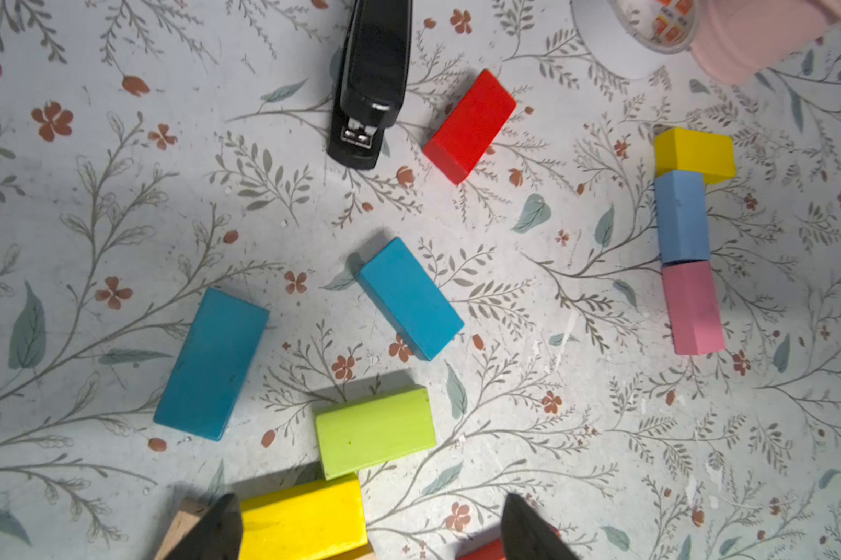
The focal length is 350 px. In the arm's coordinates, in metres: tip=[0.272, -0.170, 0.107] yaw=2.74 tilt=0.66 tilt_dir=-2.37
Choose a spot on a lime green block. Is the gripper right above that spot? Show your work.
Lime green block: at (376, 429)
Going straight down, the gripper lands at: (323, 446)
Error right in the picture ~ 0.026 m
Error up in the picture ~ 0.006 m
Picture right, in the arm's axes = (cos(yaw), sin(yaw)) = (cos(2.74), sin(2.74)) = (-0.920, 0.391)
Picture up, in the arm's axes = (-sin(yaw), cos(yaw)) = (-0.391, -0.920)
Move = error right * picture right + error up * picture up = 0.026 * (-0.920, 0.391) + 0.006 * (-0.391, -0.920) = (-0.026, 0.005) m
Goal = tip + move = (0.272, -0.170) + (-0.026, 0.005) = (0.246, -0.165) m
Length of the move = sqrt((-0.026)**2 + 0.005**2) = 0.026 m
Lined up (within 0.02 m)? 0.026 >= 0.02, so no
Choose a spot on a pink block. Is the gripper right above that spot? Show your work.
Pink block: at (689, 288)
Going straight down, the gripper lands at: (323, 446)
Error right in the picture ~ 0.253 m
Error up in the picture ~ 0.083 m
Picture right, in the arm's axes = (cos(yaw), sin(yaw)) = (cos(2.74), sin(2.74)) = (-0.920, 0.391)
Picture up, in the arm's axes = (-sin(yaw), cos(yaw)) = (-0.391, -0.920)
Move = error right * picture right + error up * picture up = 0.253 * (-0.920, 0.391) + 0.083 * (-0.391, -0.920) = (-0.265, 0.023) m
Goal = tip + move = (0.272, -0.170) + (-0.265, 0.023) = (0.007, -0.147) m
Length of the move = sqrt((-0.265)**2 + 0.023**2) = 0.266 m
Lined up (within 0.02 m)? 0.266 >= 0.02, so no
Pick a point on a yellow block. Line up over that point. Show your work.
Yellow block: at (306, 523)
Going straight down, the gripper lands at: (323, 446)
Error right in the picture ~ -0.008 m
Error up in the picture ~ -0.033 m
Picture right, in the arm's axes = (cos(yaw), sin(yaw)) = (cos(2.74), sin(2.74)) = (-0.920, 0.391)
Picture up, in the arm's axes = (-sin(yaw), cos(yaw)) = (-0.391, -0.920)
Move = error right * picture right + error up * picture up = -0.008 * (-0.920, 0.391) + (-0.033) * (-0.391, -0.920) = (0.020, 0.027) m
Goal = tip + move = (0.272, -0.170) + (0.020, 0.027) = (0.292, -0.143) m
Length of the move = sqrt(0.020**2 + 0.027**2) = 0.034 m
Lined up already (within 0.02 m)? 0.034 >= 0.02, so no
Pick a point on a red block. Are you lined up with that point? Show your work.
Red block: at (473, 125)
Going straight down, the gripper lands at: (323, 446)
Error right in the picture ~ 0.084 m
Error up in the picture ~ 0.166 m
Picture right, in the arm's axes = (cos(yaw), sin(yaw)) = (cos(2.74), sin(2.74)) = (-0.920, 0.391)
Picture up, in the arm's axes = (-sin(yaw), cos(yaw)) = (-0.391, -0.920)
Move = error right * picture right + error up * picture up = 0.084 * (-0.920, 0.391) + 0.166 * (-0.391, -0.920) = (-0.142, -0.120) m
Goal = tip + move = (0.272, -0.170) + (-0.142, -0.120) = (0.130, -0.290) m
Length of the move = sqrt((-0.142)**2 + (-0.120)**2) = 0.186 m
Lined up (within 0.02 m)? 0.186 >= 0.02, so no
